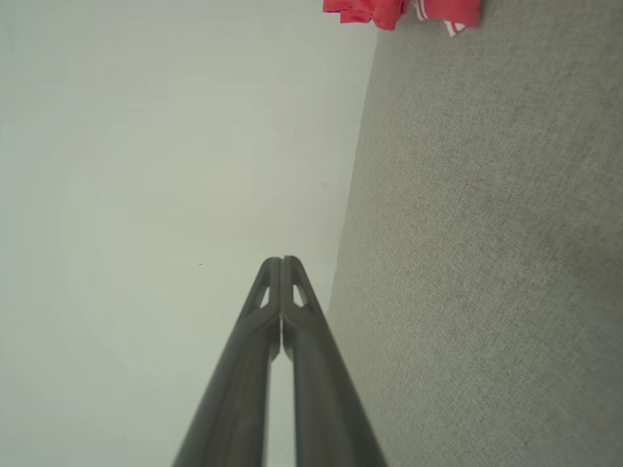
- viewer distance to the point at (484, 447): 0.167 m
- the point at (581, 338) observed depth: 0.128 m
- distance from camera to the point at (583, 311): 0.128 m
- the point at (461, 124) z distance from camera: 0.206 m
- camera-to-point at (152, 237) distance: 0.602 m
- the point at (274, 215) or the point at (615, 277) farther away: the point at (274, 215)
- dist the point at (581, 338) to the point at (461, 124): 0.135 m
